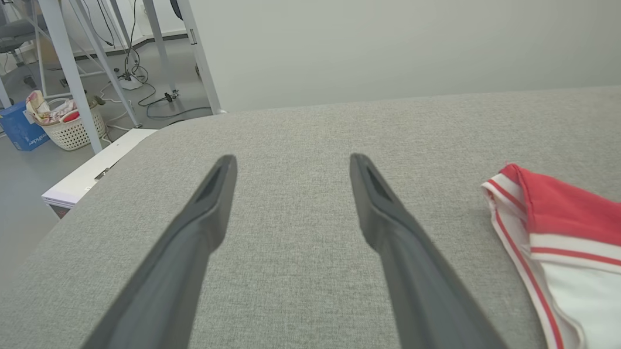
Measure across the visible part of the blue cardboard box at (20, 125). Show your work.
Actual size ≈ 22.6 cm
Opposite edges: (9, 108), (35, 147)
Size in pixels = √((35 − 9)² + (147 − 108)²) = 47 px
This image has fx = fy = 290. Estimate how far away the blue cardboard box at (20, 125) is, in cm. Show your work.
Distance from the camera = focal length × actual size / size in pixels = 290 × 22.6 / 47 = 139.4 cm
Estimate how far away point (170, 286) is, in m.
0.061
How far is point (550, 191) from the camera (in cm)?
18.7
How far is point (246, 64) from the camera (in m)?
0.694
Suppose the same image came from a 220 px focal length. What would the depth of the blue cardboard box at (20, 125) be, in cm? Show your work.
Distance from the camera = focal length × actual size / size in pixels = 220 × 22.6 / 47 = 105.8 cm
